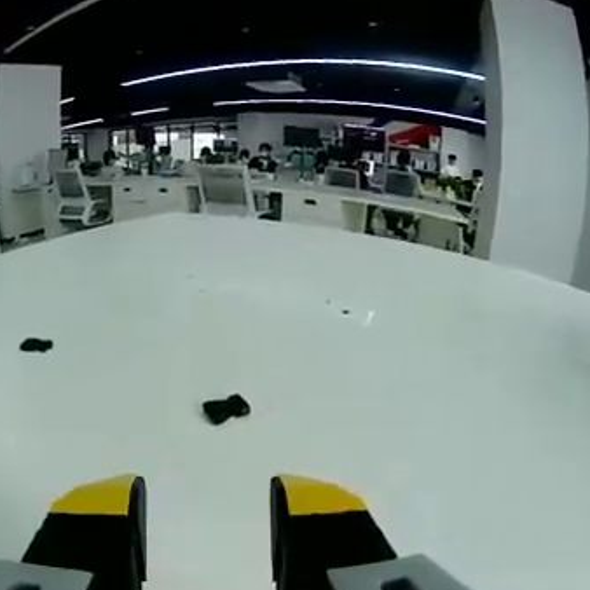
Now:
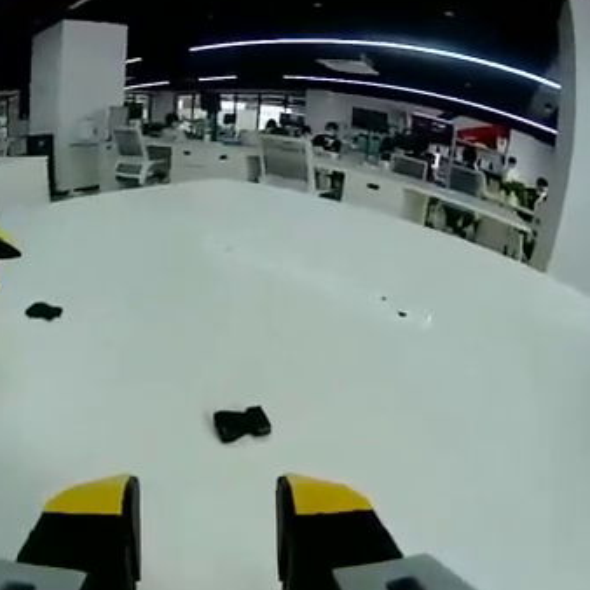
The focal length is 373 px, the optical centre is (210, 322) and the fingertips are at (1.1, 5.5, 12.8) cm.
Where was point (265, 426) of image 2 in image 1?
[245, 408]
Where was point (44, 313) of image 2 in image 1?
[37, 346]
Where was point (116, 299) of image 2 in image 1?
[96, 329]
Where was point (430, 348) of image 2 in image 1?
[382, 339]
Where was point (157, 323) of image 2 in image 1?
[138, 345]
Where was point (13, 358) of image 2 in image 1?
[9, 385]
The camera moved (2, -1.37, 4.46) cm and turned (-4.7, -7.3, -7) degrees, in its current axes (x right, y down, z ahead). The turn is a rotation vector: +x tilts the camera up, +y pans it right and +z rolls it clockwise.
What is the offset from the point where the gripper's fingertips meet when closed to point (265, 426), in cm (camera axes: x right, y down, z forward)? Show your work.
Same point in image 1: (245, 408)
Lens distortion: small
Without the rotation = (245, 408) rotated by (4.7, 7.3, 7) degrees = (284, 384)
Disparity in y = 384 - 426 = -42 px
Pixels from centre = 384 - 322 = 62 px
Depth = (focal length · move down - pixels from centre · move ahead) / disparity = (373 · (-1.37) - 62 · 4.46) / (-42) = (-511.01 - 276.52) / (-42) = -787.53 / (-42) = 18.8 cm
Right of the camera ≈ 2.9 cm
Down from the camera ≈ 5.5 cm
Offset = (right, down, depth) - fingertips = (2.9, 5.5, 18.8) - (1.1, 5.5, 12.8) = (1.8, 0.0, 6.0) cm
Between the fingers? no
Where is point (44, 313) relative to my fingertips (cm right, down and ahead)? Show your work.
Same point in image 1: (37, 346)
Lens distortion: too large to triangulate
Depth by eye ≈ 30.3 cm
Right of the camera ≈ -14.5 cm
Down from the camera ≈ -0.8 cm
Offset = (right, down, depth) - fingertips = (-14.5, -0.8, 30.3) - (1.1, 5.5, 12.8) = (-15.6, -6.3, 17.5) cm
Between the fingers? no
